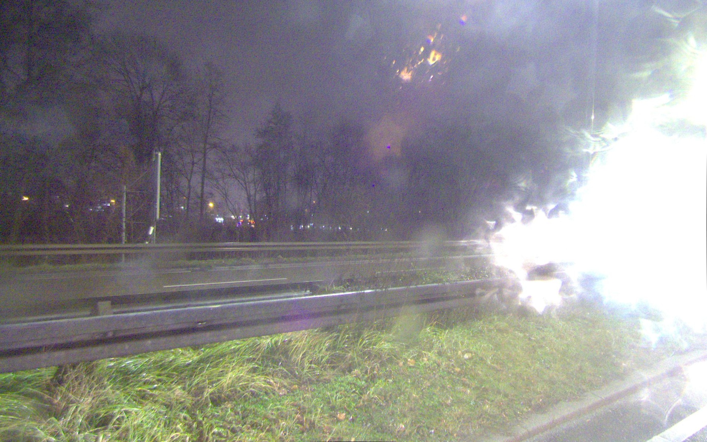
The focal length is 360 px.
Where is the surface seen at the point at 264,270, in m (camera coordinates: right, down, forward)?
(-2.84, 1.39, 11.18)

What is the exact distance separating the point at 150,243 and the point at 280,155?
29110mm

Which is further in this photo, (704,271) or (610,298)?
(704,271)

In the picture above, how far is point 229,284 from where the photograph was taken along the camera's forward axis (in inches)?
317

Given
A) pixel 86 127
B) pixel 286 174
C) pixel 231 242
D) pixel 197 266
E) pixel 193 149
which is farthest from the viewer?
pixel 286 174

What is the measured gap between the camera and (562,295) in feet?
19.0

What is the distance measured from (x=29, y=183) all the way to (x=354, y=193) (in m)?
15.1

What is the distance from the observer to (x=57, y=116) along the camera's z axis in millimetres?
18715

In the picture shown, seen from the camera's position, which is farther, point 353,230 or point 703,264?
point 353,230

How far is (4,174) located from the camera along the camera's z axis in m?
14.9

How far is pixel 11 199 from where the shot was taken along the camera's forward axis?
1506 cm

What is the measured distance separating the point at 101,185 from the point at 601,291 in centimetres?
1663

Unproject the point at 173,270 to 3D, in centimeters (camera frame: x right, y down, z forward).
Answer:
(-576, 141, 1143)

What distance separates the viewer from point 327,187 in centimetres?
2351

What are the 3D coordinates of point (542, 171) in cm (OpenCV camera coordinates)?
(2035, -544, 3949)

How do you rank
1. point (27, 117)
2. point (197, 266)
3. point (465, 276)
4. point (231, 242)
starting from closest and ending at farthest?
1. point (465, 276)
2. point (197, 266)
3. point (231, 242)
4. point (27, 117)

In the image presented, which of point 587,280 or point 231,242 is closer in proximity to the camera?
point 587,280

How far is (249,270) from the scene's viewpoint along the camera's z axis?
36.2 ft

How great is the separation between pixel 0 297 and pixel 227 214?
10.2 metres

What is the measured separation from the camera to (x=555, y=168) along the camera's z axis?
3707 centimetres

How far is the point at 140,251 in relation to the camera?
11.9 meters

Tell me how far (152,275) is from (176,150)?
91.5 ft

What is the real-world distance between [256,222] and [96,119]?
12.1 m
